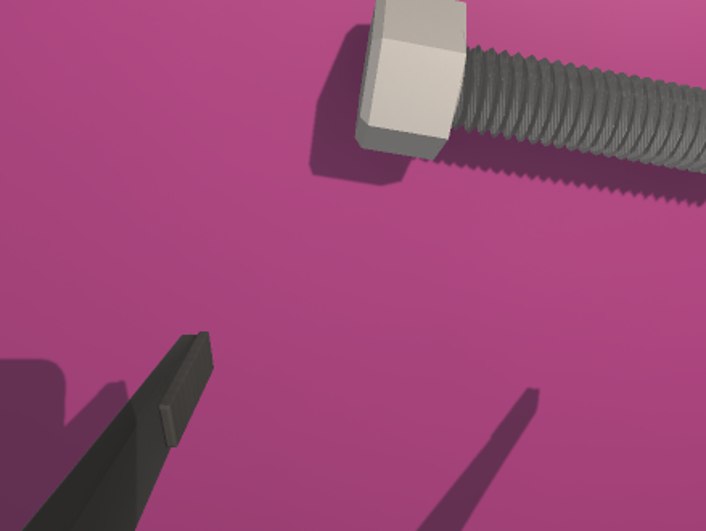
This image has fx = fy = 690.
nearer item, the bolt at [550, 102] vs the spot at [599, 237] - the bolt at [550, 102]
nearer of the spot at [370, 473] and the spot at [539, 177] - the spot at [539, 177]
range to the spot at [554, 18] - 17.0 cm
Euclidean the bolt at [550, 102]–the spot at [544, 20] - 2.8 cm
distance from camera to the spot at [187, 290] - 20.1 cm
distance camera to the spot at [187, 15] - 17.1 cm
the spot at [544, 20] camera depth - 17.0 cm
